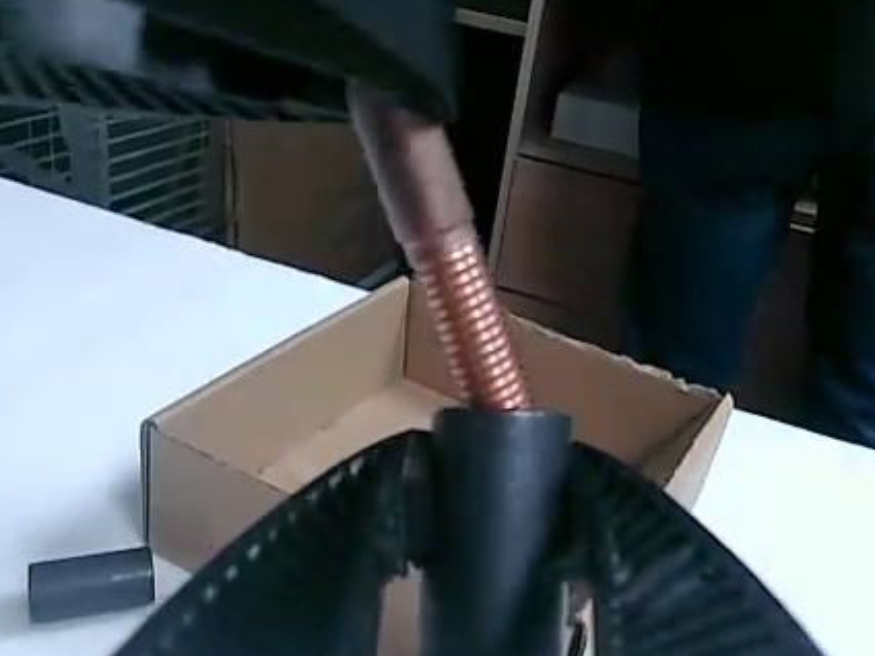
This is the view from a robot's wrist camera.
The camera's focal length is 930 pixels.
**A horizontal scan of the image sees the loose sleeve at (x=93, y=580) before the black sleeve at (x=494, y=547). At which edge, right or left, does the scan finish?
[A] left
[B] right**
B

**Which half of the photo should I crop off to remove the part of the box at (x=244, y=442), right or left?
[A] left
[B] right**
A

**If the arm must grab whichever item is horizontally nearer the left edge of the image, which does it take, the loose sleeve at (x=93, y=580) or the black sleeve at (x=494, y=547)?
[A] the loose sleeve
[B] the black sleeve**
A

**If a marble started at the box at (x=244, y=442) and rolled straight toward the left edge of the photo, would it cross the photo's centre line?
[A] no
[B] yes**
A

